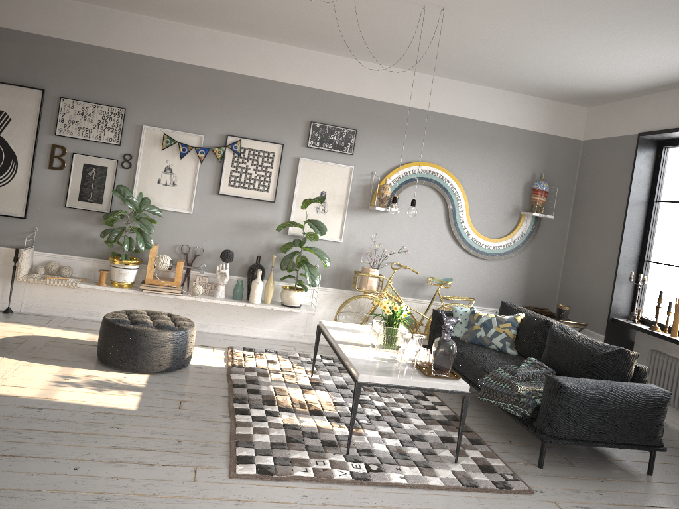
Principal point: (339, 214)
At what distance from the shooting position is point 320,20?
16.4ft

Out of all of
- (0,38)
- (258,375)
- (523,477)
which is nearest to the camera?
(523,477)

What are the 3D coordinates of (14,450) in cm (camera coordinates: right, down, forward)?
(-165, 119, 297)

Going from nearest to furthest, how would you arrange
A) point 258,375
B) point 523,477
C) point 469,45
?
point 523,477 → point 258,375 → point 469,45

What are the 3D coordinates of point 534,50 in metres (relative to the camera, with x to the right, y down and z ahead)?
(1.62, -1.37, 4.88)

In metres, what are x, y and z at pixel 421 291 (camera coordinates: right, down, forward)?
(0.89, 0.84, 6.38)

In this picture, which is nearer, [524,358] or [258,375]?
[258,375]

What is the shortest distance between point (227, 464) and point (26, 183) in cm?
371

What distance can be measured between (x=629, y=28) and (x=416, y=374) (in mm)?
2787

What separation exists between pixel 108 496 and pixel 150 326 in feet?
6.15

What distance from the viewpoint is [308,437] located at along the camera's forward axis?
364 cm

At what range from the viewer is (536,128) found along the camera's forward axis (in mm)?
6553

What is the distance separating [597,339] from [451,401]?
1.99m

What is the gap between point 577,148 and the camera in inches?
262

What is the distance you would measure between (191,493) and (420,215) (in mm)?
4082

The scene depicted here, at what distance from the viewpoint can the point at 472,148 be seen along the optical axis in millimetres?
6415

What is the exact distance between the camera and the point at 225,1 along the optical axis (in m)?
4.87

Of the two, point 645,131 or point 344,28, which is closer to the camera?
point 344,28

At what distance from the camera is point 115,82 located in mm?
5664

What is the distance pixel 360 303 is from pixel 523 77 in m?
2.84

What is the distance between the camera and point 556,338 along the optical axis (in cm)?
470

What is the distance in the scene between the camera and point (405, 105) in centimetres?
624

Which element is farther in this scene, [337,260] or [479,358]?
[337,260]
